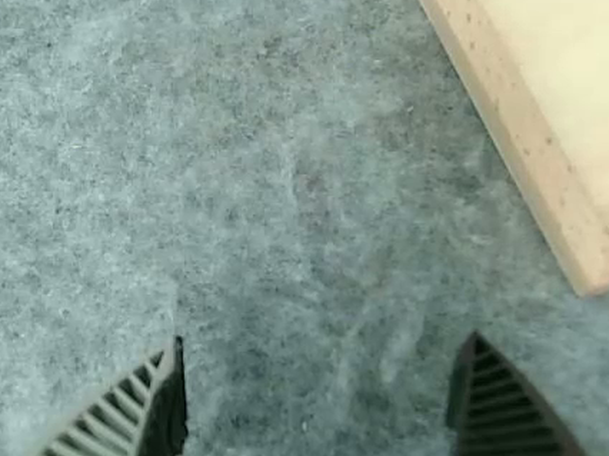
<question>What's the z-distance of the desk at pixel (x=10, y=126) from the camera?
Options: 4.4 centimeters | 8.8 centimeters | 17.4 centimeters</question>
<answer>17.4 centimeters</answer>
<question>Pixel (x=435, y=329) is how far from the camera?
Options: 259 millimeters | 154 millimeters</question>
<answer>154 millimeters</answer>
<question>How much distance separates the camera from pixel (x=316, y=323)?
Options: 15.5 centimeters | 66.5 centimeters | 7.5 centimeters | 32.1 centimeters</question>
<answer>15.5 centimeters</answer>
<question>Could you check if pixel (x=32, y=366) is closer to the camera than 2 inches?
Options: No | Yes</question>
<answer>No</answer>
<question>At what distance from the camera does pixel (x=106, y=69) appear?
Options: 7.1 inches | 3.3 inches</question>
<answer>7.1 inches</answer>
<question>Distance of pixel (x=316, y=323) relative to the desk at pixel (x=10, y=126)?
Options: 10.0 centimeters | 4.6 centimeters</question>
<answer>10.0 centimeters</answer>
